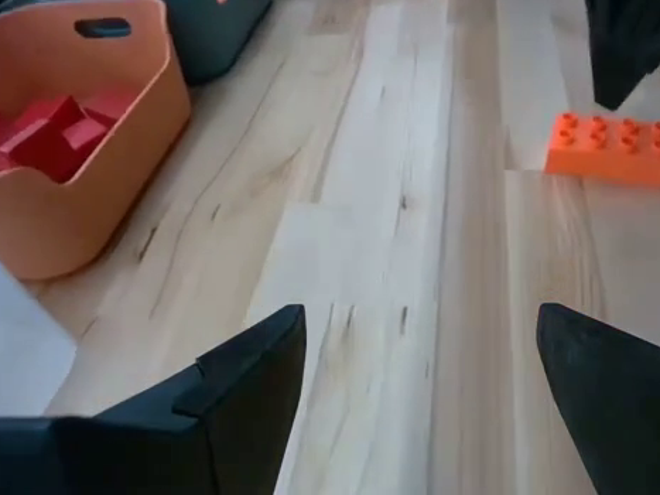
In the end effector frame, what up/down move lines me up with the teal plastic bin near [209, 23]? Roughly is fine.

Target offset 10 centimetres up.

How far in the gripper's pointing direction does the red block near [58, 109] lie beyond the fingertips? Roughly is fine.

Roughly 25 centimetres.

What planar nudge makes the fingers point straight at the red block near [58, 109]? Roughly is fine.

24 centimetres left and 4 centimetres up in the gripper frame.

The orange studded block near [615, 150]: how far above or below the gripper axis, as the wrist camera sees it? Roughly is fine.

It's 2 centimetres up.

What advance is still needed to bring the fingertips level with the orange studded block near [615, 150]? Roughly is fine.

Close to 15 centimetres.

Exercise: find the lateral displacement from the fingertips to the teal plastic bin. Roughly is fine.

Close to 15 centimetres left.

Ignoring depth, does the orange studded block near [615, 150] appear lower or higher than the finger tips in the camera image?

In the camera image, the orange studded block near [615, 150] appears higher than the finger tips.

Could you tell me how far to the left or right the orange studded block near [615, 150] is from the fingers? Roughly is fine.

Roughly 12 centimetres right.

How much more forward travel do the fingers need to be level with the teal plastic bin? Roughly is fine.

Approximately 30 centimetres.

